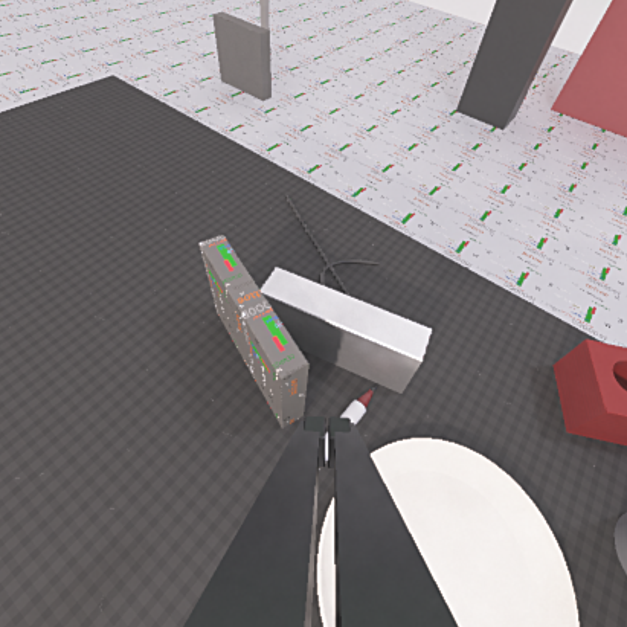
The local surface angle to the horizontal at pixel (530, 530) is 30 deg.
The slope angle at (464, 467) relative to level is 29 deg.
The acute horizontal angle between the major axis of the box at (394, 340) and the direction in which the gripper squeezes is 22 deg.
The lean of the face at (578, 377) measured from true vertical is 0 deg.
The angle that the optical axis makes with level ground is 56 deg.
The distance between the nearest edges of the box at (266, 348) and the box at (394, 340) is 0.7 cm.
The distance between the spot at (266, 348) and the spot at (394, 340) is 10.0 cm.
